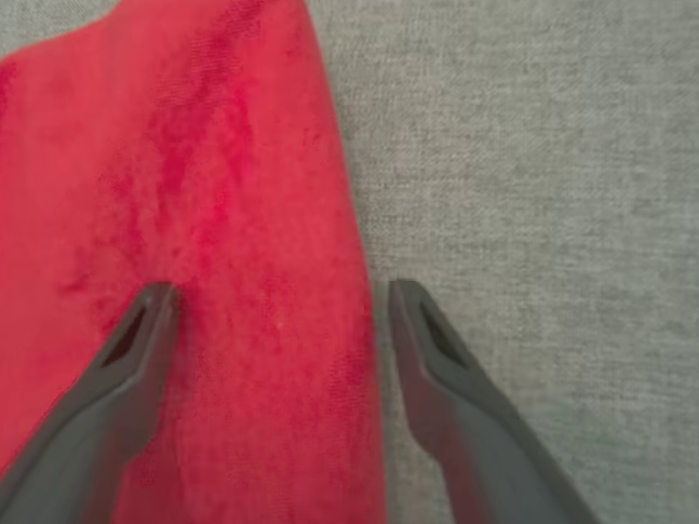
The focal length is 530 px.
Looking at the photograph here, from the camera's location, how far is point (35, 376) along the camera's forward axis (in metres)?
0.11

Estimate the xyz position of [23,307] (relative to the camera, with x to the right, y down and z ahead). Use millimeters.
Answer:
(-74, 11, 111)

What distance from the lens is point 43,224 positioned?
0.357 ft

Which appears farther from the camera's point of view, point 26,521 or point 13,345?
point 13,345

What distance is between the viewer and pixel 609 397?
110 millimetres

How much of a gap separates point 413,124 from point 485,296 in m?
0.04

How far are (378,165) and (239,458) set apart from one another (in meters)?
0.07

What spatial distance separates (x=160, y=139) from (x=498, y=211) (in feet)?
0.24

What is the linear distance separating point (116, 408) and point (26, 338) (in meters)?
0.06

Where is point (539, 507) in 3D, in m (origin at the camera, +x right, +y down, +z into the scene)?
(0.022, 0.029, 0.068)

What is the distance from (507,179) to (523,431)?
0.06m

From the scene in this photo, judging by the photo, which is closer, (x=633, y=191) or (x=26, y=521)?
(x=26, y=521)

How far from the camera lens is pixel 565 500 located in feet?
0.23

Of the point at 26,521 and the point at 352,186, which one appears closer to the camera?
the point at 26,521

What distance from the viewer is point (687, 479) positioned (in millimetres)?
107

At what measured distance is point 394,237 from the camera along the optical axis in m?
0.12

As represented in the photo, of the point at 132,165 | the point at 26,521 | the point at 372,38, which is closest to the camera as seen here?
the point at 26,521

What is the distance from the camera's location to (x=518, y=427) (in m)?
0.08

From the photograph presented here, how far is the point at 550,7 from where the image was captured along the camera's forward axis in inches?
4.81

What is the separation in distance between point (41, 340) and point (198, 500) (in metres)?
0.05

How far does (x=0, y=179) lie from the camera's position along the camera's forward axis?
0.11m

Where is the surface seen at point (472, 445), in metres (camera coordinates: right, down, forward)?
(0.016, 0.025, 0.075)

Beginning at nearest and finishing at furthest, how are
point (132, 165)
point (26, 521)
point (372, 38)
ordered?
point (26, 521) → point (132, 165) → point (372, 38)
